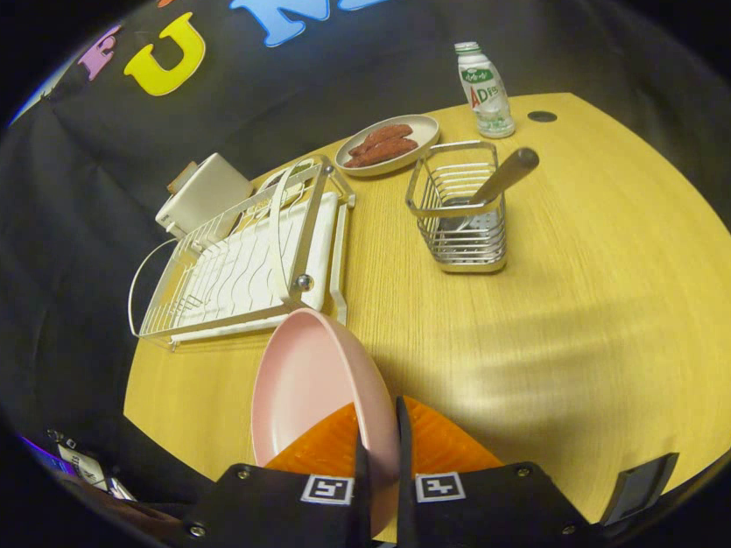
Input: How far from the camera would you say the dish rack at pixel column 239, row 267 is (millimeters)?
Output: 453
Input: which one closer to camera, the small plastic bottle at pixel column 485, row 91 or the desk at pixel column 606, row 310?
Output: desk
Input: Between the spot at column 305, row 157 and the spot at column 179, row 361, which is nearer the lens?
Output: spot at column 179, row 361
Input: Please determine how far apart the desk at pixel column 606, row 310 and the dish rack at pixel column 239, row 267 are. Answer in millimeters.
Output: 497
Input: Tell me how far into the scene the spot at column 310, row 298 sits, measured from the camera. Answer in millimeters.
Output: 303
Input: What's the depth to the spot at column 591, row 379 (millimeters)?
Output: 142
